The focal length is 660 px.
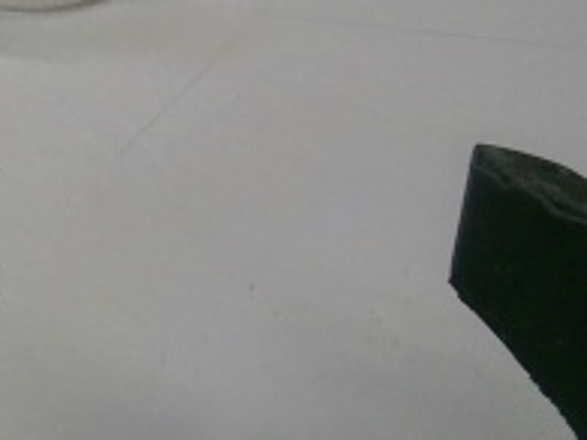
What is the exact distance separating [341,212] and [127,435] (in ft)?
0.33

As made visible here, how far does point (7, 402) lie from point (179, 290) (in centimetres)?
5.8

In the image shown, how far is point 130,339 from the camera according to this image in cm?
18.4

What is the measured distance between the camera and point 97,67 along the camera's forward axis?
11.87 inches

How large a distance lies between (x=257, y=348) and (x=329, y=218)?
0.06 meters

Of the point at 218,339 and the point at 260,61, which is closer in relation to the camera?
the point at 218,339

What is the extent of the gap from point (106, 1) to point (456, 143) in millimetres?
220

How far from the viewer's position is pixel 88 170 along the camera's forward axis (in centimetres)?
24.1

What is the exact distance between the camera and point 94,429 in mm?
164

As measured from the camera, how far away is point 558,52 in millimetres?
299

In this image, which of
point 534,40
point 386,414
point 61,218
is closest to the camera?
point 386,414

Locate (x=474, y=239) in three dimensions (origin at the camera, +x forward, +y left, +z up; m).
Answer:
(0.100, -0.025, -0.002)

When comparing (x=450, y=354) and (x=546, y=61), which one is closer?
(x=450, y=354)

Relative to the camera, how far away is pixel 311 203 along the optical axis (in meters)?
0.23

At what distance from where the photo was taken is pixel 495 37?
31.0 cm

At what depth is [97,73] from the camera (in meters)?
0.30

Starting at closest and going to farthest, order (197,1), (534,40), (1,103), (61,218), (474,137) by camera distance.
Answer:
(61,218) → (474,137) → (1,103) → (534,40) → (197,1)

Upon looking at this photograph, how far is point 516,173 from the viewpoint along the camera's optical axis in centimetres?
9.3

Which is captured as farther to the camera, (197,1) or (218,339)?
(197,1)

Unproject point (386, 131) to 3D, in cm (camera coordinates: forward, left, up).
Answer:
(25.7, -3.4, 3.4)

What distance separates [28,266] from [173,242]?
48 mm

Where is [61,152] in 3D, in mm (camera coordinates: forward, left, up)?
(250, 93, 27)

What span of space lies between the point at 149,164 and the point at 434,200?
4.02 inches
